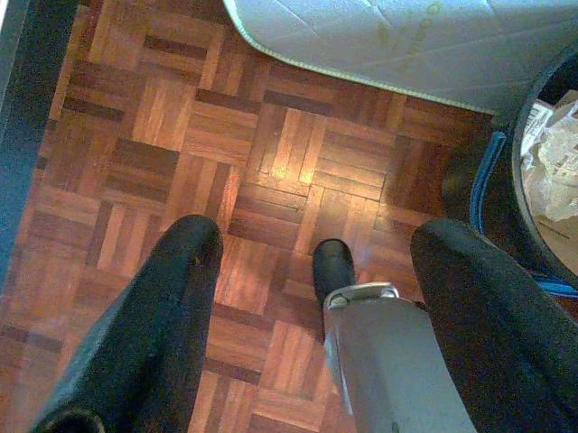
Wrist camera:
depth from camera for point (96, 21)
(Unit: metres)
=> Estimated at 0.661 metres.
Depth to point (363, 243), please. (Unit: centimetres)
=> Depth: 63.0 centimetres.
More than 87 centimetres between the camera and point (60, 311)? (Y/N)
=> N
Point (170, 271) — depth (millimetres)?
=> Maybe 70 millimetres.
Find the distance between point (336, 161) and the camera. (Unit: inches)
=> Around 24.9 inches.
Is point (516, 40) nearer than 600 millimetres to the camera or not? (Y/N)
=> Y
